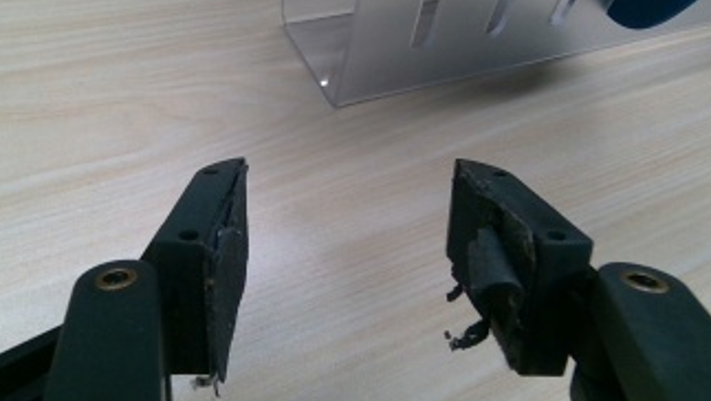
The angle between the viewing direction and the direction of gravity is 36°.
